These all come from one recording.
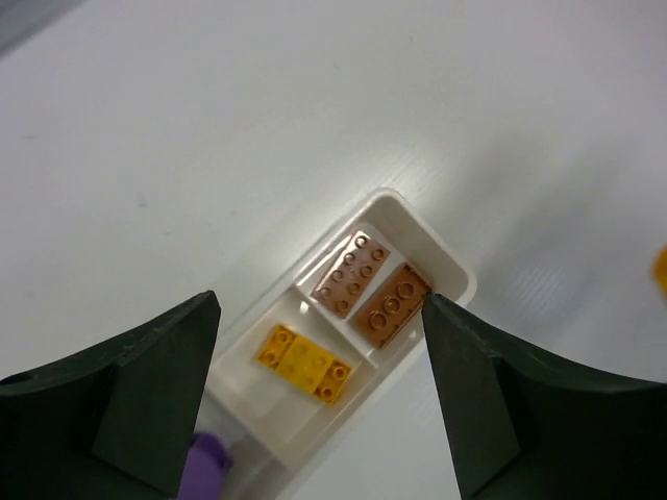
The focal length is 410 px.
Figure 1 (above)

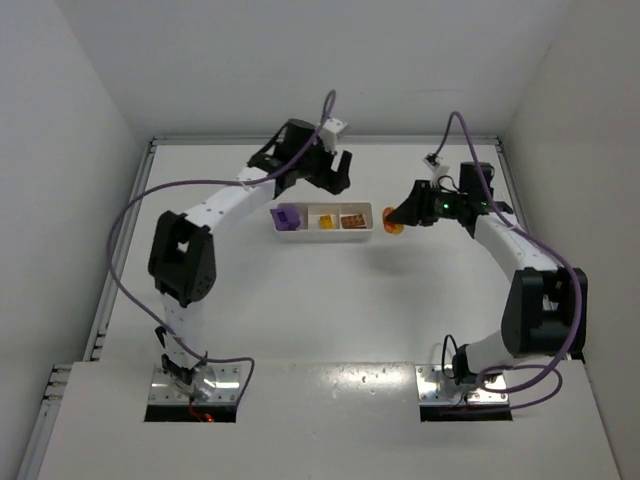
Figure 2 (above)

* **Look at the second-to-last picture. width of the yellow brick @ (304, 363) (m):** 0.032
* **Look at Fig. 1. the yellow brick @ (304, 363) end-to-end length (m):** 0.063
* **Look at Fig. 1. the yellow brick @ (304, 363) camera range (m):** 0.288
